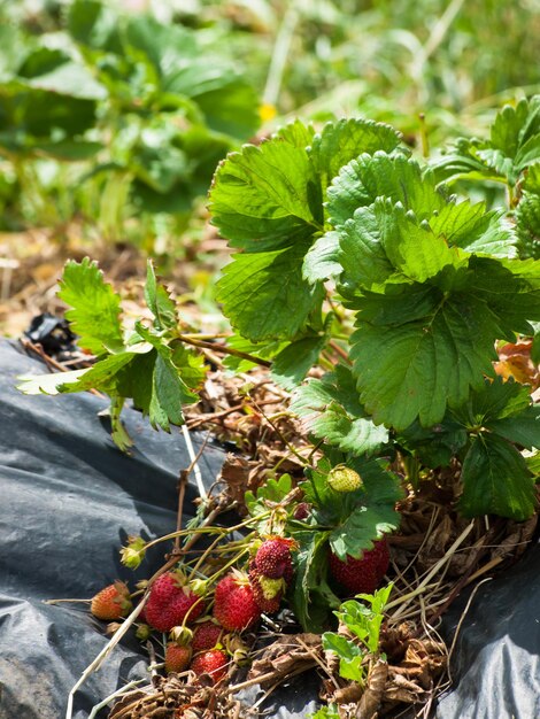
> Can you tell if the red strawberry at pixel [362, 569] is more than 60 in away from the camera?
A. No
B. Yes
A
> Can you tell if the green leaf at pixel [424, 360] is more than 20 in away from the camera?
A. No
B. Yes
B
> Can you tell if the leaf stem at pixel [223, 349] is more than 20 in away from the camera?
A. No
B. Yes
B
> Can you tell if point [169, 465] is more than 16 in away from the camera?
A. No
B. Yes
B
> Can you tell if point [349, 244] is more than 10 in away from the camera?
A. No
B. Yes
B
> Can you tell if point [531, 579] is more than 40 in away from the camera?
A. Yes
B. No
B
